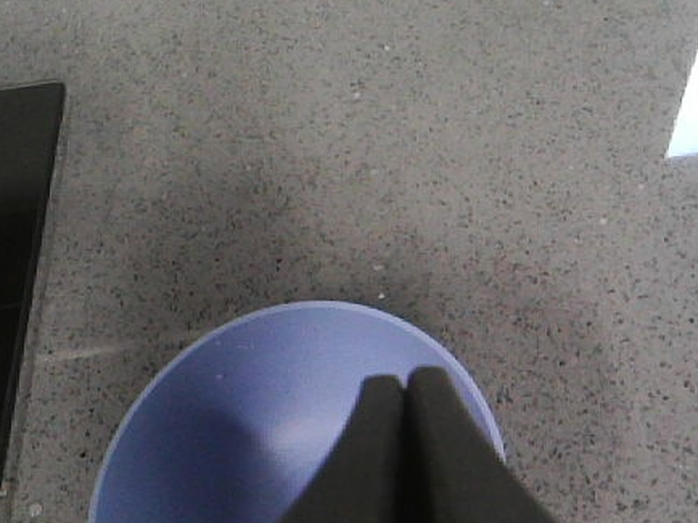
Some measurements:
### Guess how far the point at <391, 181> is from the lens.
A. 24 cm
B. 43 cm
B

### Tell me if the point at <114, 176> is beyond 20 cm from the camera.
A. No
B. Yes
B

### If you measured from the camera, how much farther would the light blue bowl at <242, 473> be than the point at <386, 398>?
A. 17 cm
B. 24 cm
B

